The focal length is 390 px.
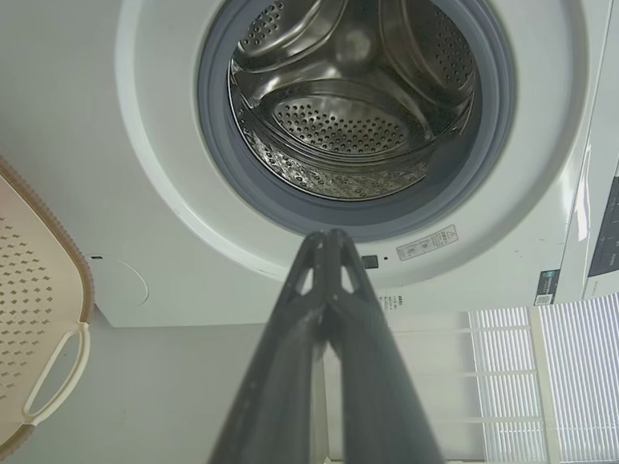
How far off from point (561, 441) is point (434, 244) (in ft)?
5.68

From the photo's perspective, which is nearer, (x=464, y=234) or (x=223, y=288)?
(x=464, y=234)

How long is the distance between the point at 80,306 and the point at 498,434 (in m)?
1.90

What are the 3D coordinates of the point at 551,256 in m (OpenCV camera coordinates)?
(0.314, 0.033, 0.495)

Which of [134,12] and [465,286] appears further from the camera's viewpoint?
[465,286]

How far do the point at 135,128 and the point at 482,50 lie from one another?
0.39 meters

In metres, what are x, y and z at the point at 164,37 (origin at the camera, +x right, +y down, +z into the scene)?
(-0.149, -0.201, 0.406)

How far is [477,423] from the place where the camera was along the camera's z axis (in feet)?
5.94

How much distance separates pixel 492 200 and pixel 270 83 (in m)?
0.53

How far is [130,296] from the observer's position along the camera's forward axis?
2.089ft

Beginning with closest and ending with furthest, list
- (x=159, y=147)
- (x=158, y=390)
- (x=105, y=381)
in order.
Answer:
(x=159, y=147) < (x=105, y=381) < (x=158, y=390)

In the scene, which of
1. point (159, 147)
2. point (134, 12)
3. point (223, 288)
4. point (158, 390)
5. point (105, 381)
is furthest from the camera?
point (158, 390)

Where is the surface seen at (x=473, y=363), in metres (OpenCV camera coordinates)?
(0.784, 0.633, 1.866)

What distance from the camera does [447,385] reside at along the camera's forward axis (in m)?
1.90

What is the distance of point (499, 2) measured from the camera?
34.8cm

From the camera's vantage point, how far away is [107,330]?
2.387 feet

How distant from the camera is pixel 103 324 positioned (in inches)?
28.31

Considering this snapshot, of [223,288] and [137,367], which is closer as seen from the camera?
[223,288]

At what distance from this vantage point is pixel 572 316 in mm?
1705

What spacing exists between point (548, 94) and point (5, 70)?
577 millimetres

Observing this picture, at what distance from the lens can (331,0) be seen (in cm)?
68.3

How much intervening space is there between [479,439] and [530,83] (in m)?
1.88

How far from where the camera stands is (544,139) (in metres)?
0.41
